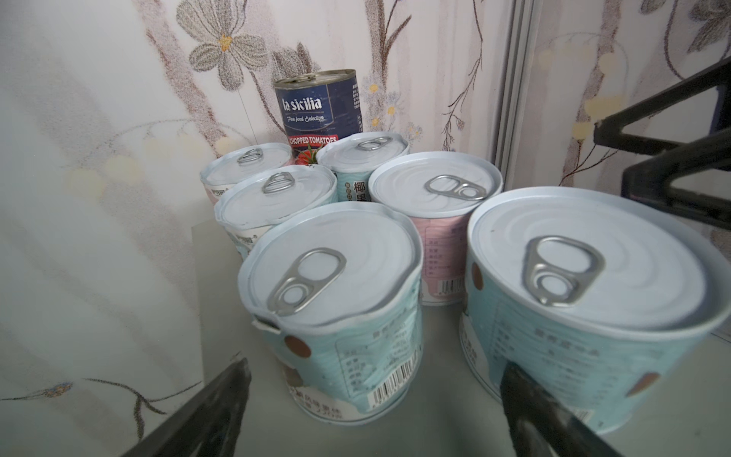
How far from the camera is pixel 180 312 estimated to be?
40.3 cm

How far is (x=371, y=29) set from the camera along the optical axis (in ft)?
1.365

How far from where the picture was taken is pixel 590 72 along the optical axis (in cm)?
51.1

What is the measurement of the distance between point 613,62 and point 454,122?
0.295 metres

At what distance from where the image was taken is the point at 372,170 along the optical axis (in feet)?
0.568

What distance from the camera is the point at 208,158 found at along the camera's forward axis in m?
0.354

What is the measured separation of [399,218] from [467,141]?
2.030 ft

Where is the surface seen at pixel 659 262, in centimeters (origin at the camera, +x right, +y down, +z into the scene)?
(9.3, 1.1, 8.3)

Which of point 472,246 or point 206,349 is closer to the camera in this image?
point 472,246

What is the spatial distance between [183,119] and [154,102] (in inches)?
1.18

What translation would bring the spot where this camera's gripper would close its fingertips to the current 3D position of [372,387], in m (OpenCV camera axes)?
(0.000, 0.007, 0.003)

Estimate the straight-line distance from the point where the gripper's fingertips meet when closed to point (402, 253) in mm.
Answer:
43

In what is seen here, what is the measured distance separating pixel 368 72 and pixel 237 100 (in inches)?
8.60

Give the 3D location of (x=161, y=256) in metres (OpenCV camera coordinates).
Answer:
(-0.303, 0.041, 0.362)

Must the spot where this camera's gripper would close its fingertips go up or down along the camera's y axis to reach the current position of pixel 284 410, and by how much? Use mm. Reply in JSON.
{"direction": "down", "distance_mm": 29}

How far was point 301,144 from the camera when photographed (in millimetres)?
235

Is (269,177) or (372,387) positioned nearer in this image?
(372,387)

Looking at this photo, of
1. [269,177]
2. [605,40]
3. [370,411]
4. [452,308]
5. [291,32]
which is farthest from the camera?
[605,40]

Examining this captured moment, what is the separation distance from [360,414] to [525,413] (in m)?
0.061

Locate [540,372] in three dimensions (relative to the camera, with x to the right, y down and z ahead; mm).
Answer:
(55, 45, 84)

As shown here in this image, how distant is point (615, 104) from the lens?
49.8cm

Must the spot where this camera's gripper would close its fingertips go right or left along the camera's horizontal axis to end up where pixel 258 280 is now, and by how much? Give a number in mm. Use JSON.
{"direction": "left", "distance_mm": 43}

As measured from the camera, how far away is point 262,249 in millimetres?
112

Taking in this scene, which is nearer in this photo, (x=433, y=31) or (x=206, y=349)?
(x=206, y=349)

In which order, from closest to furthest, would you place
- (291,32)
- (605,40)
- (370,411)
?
(370,411), (291,32), (605,40)

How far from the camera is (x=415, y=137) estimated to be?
553 millimetres

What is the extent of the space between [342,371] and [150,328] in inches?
17.91
